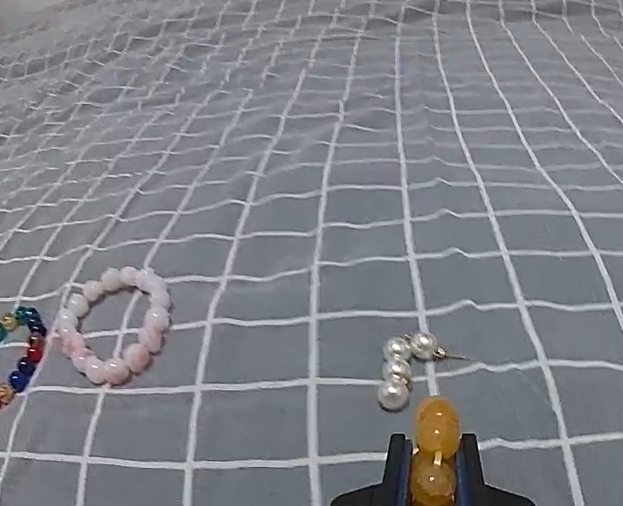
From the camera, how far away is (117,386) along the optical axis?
22.4 centimetres

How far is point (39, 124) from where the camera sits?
59.6cm

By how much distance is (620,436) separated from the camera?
165 mm

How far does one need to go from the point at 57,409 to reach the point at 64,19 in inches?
40.30

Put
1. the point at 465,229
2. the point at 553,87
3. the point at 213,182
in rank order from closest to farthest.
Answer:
the point at 465,229
the point at 213,182
the point at 553,87

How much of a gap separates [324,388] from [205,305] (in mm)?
81

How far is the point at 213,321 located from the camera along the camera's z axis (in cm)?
24.7

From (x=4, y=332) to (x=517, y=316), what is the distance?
286 mm

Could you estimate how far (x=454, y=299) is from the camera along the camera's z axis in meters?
0.235

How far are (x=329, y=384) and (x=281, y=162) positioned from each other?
0.206 m

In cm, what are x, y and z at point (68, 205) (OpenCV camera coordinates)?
(-19.5, -4.2, 38.2)

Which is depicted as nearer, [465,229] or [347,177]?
[465,229]

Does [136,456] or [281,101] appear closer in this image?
[136,456]

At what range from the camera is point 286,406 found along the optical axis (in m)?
0.204

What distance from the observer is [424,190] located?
12.36 inches

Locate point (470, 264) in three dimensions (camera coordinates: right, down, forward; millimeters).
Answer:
(79, 5, 253)

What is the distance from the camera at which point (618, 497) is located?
5.73 inches
